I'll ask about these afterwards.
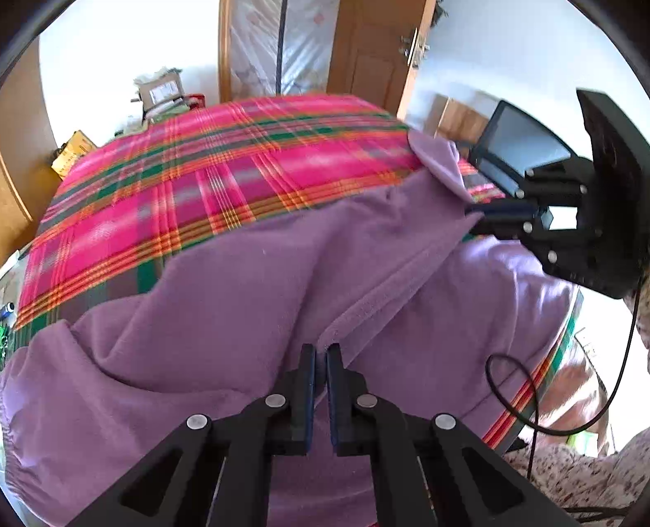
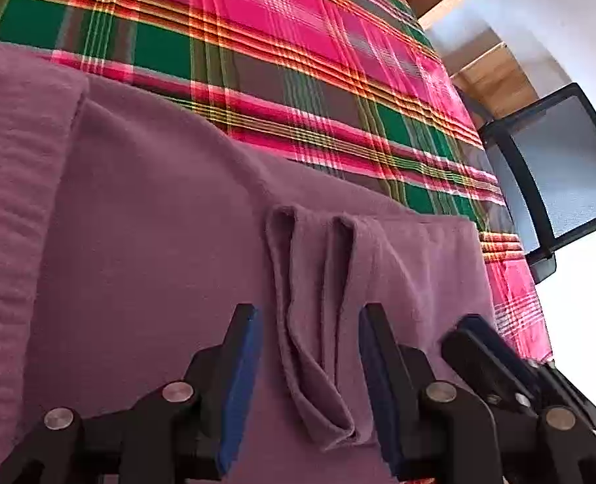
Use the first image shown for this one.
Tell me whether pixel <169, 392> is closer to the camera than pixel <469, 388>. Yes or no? yes
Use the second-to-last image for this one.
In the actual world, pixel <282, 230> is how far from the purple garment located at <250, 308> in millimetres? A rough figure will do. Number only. 74
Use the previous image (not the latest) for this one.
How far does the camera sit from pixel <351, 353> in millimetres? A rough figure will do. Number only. 140
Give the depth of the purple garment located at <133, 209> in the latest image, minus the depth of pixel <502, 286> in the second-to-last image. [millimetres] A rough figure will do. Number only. -79
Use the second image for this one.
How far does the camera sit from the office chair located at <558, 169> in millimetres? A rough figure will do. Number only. 990
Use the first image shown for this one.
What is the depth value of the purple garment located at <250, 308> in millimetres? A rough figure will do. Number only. 146
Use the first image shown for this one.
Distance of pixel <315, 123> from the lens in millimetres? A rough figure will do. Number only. 421
